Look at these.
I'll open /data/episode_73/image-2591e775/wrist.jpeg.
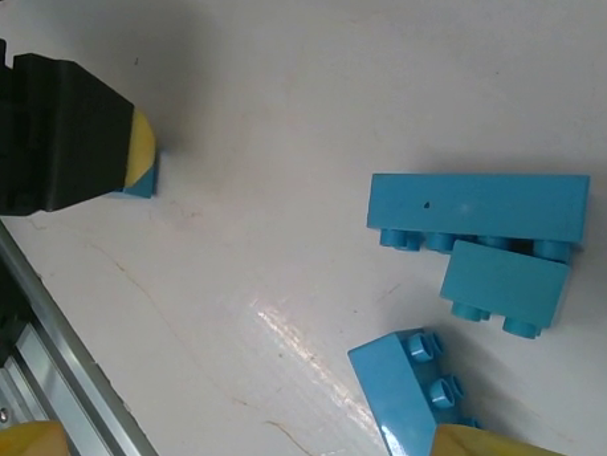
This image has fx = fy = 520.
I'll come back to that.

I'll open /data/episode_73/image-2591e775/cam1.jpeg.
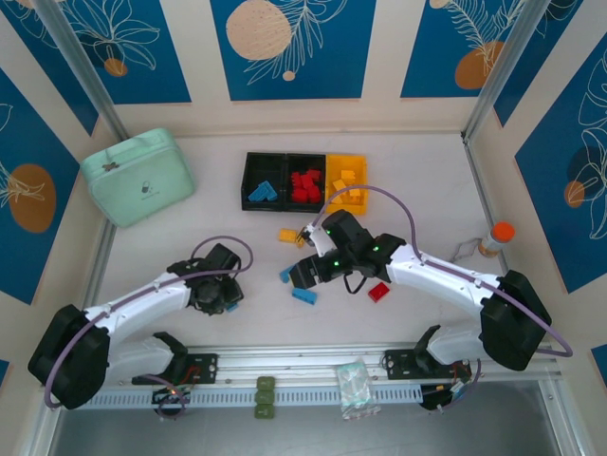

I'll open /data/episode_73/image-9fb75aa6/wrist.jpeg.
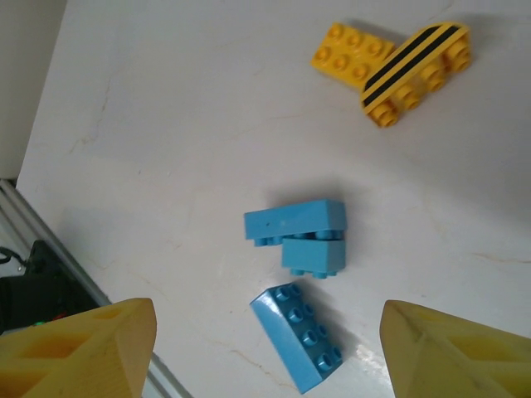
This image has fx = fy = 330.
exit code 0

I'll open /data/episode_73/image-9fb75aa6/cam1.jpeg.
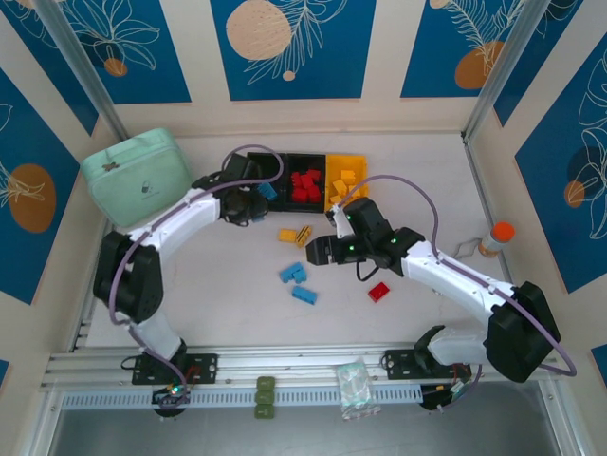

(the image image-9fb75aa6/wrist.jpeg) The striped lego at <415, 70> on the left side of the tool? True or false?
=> false
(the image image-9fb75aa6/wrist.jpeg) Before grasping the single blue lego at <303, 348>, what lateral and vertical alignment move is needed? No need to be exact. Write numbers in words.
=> right by two centimetres and down by ten centimetres
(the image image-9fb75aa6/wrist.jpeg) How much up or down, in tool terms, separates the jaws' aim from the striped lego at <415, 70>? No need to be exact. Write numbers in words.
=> up by six centimetres
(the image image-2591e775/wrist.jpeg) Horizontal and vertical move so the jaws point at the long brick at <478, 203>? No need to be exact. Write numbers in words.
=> right by seven centimetres and up by two centimetres
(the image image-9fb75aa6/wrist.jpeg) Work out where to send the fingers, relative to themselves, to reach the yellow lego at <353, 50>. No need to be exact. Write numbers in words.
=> right by five centimetres, up by six centimetres and forward by sixteen centimetres
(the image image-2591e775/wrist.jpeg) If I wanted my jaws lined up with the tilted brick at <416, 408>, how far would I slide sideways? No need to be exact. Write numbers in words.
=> right by five centimetres
